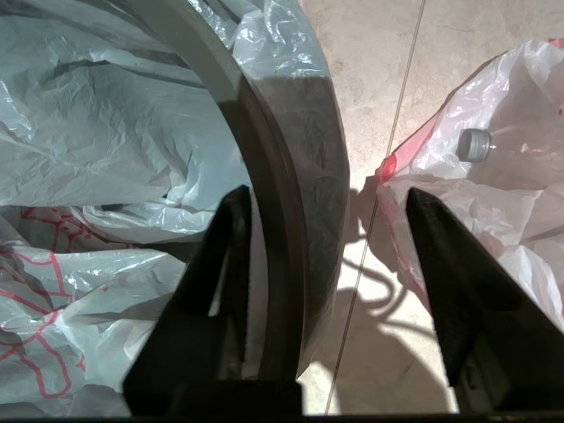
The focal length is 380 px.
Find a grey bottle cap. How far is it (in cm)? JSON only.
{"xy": [474, 144], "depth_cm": 31.4}
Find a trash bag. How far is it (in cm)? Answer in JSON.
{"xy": [542, 153], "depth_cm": 28.3}
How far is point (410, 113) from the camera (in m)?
0.353
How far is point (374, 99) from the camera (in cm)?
35.5
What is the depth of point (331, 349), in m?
0.403
